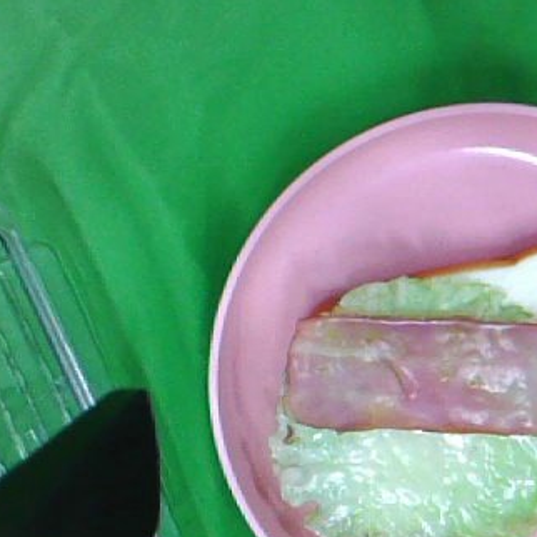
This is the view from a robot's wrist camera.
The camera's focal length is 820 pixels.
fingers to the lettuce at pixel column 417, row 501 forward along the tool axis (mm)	157
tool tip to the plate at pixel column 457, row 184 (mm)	218
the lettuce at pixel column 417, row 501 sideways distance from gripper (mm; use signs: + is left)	-17
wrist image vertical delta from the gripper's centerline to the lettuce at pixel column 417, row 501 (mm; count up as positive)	-138
